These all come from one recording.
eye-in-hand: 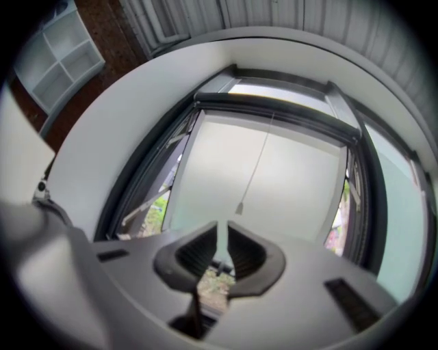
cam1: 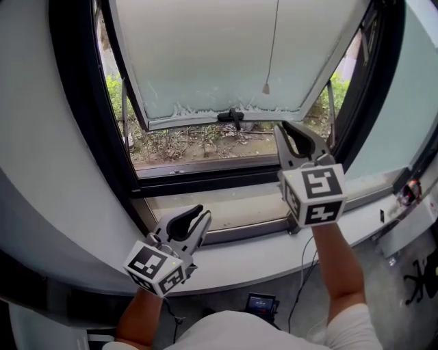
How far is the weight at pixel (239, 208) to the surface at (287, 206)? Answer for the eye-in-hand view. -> 0.215 m
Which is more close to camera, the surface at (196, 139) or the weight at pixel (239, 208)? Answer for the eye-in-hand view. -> The weight at pixel (239, 208)
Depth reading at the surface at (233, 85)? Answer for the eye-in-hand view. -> 0.807 m
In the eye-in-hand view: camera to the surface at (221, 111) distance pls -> 0.488 m
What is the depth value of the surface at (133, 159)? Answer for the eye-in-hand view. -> 0.345 m
